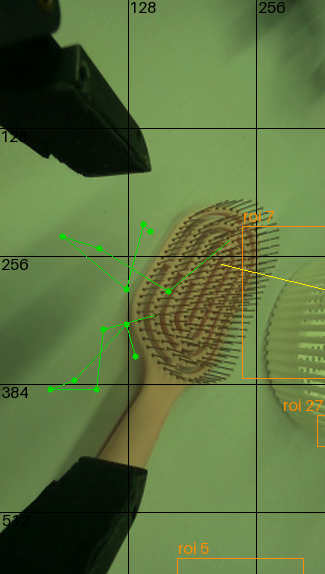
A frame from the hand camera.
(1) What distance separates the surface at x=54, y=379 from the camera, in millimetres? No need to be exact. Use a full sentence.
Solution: Looking through the camera, the surface at x=54, y=379 is about 149 millimetres away.
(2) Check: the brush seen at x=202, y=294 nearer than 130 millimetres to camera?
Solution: No
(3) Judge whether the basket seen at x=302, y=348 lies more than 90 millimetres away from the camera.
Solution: Yes
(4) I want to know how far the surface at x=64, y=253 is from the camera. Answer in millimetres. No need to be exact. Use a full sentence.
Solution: Along the camera's viewing axis, the surface at x=64, y=253 is 158 millimetres out.
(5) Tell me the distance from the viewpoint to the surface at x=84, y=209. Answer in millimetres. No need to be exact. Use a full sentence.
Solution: The surface at x=84, y=209 appears at a camera distance of 167 millimetres.
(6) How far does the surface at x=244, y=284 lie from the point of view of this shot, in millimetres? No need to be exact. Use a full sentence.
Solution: From the viewpoint of this photo, the surface at x=244, y=284 is 208 millimetres away.
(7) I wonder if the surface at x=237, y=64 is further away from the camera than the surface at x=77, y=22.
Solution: Yes
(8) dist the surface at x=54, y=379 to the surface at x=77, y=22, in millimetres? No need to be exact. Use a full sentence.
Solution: The surface at x=54, y=379 and the surface at x=77, y=22 are 210 millimetres apart.
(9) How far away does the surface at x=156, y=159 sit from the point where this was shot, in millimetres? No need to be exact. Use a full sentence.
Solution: The surface at x=156, y=159 appears at a camera distance of 194 millimetres.
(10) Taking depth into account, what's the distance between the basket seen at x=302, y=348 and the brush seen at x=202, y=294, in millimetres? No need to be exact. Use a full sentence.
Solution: The basket seen at x=302, y=348 and the brush seen at x=202, y=294 sit about 76 millimetres from each other.
